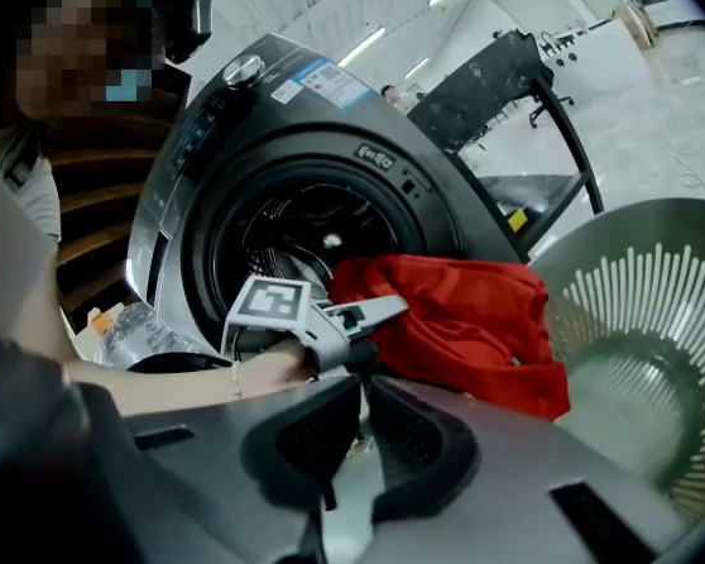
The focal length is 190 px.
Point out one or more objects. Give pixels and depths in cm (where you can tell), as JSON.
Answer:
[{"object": "washing machine", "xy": [278, 147], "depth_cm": 23.3}, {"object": "laundry basket", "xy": [670, 335]}]

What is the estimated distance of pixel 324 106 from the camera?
0.211 m

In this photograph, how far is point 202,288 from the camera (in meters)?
0.297

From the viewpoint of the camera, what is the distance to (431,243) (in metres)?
0.292

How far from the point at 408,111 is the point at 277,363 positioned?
0.518 m

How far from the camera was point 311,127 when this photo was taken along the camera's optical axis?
0.728 feet

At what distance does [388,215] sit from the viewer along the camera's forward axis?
28.4 centimetres

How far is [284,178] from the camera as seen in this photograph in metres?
0.256

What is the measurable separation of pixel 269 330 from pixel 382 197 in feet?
0.765

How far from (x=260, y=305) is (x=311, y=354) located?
0.061 metres

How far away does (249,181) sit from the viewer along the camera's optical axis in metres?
0.251

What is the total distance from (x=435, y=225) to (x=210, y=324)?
43.8 cm

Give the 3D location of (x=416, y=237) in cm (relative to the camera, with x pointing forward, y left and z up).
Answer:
(29.0, -10.2, 7.2)

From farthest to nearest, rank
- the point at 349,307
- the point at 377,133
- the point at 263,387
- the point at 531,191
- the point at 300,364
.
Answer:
1. the point at 531,191
2. the point at 377,133
3. the point at 349,307
4. the point at 300,364
5. the point at 263,387

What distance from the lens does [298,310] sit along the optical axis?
6.51 inches

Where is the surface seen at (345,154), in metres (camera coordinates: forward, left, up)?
(0.244, 0.013, 0.182)

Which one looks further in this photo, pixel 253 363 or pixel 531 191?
pixel 531 191

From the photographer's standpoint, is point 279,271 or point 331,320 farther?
point 279,271
